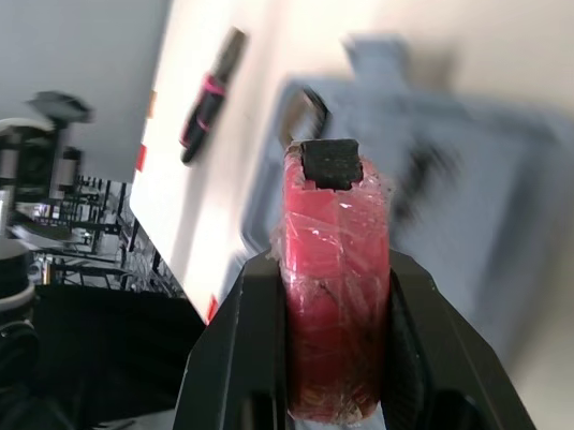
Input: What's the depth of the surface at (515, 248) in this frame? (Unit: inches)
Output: 5.5 in.
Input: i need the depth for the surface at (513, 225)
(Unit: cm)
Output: 13.9 cm.
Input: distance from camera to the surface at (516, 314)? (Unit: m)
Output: 0.141 m.
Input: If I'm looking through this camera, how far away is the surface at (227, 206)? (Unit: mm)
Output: 385 mm.
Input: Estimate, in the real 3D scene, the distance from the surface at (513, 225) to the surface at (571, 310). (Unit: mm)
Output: 31 mm.
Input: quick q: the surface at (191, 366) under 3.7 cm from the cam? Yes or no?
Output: No.
